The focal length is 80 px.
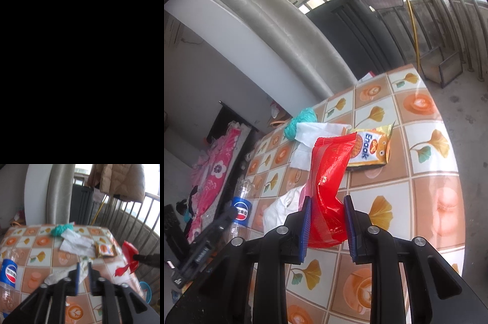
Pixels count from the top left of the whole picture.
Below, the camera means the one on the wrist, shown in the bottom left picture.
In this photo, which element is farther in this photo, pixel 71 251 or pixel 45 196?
pixel 45 196

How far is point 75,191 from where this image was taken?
705mm

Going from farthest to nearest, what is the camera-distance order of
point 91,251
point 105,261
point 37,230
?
point 37,230 → point 91,251 → point 105,261

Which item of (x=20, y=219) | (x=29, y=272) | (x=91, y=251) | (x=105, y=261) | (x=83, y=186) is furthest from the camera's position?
(x=20, y=219)

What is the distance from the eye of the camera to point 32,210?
26.97 inches

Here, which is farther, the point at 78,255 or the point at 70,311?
the point at 78,255

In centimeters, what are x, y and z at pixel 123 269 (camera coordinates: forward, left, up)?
(19.8, -13.4, -7.8)

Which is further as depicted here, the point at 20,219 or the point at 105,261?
the point at 20,219

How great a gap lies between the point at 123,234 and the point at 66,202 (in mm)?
988

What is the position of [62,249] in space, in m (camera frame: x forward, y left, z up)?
(0.300, 0.071, -0.022)

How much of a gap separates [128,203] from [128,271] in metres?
1.15

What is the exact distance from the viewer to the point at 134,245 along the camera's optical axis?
3.023 ft

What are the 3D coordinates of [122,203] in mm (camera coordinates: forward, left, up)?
(1017, -734, 717)

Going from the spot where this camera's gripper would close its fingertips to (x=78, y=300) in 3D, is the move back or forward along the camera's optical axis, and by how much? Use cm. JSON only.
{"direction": "forward", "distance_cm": 3.2}

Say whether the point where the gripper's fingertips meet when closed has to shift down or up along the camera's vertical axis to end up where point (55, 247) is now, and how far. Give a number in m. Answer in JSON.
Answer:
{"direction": "up", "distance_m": 0.025}

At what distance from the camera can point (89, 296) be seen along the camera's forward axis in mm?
175

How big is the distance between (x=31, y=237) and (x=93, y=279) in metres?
0.38

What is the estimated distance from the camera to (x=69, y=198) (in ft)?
2.32

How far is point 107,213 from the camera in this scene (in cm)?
149.1

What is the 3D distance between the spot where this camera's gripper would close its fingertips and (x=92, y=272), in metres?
0.04

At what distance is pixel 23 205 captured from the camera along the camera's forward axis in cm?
61.6

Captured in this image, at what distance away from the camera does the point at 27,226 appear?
41.8 centimetres

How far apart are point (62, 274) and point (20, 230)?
0.41m

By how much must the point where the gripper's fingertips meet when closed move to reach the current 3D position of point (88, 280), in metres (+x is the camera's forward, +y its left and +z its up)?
(0.088, -0.021, -0.074)

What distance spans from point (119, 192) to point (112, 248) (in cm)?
65.4

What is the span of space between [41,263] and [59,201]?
27.79 inches

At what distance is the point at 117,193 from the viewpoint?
1.982ft
